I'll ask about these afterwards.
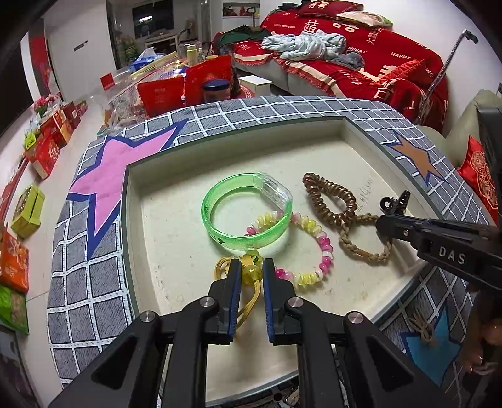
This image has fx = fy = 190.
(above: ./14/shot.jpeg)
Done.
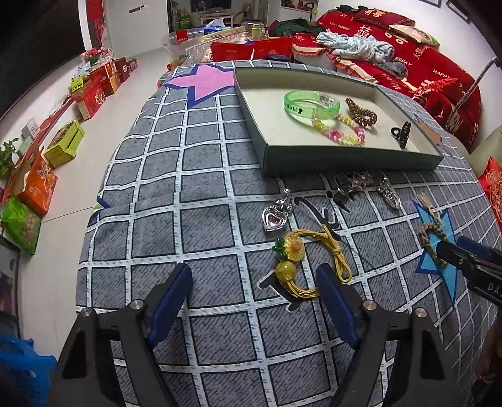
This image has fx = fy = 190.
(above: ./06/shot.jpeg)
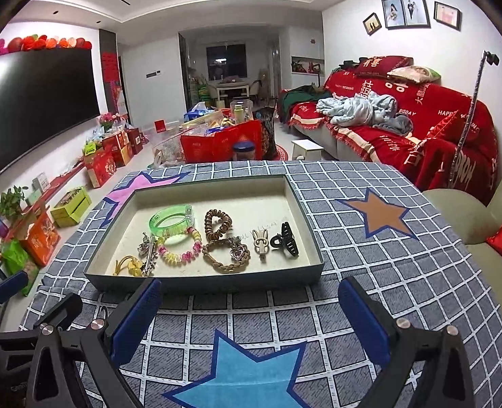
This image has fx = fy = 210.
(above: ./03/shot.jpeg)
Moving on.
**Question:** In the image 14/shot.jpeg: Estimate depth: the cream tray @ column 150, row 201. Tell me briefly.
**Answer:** Maybe 18.1 cm.

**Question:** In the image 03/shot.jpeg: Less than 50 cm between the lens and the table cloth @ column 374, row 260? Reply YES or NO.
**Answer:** YES

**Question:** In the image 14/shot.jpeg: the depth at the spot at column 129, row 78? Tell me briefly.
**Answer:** Its depth is about 53.2 cm.

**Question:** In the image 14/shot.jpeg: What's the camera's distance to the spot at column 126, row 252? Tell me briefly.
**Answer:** Roughly 11.6 cm.

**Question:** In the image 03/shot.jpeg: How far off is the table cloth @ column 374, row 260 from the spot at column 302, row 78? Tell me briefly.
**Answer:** Straight line: 488.8 cm.

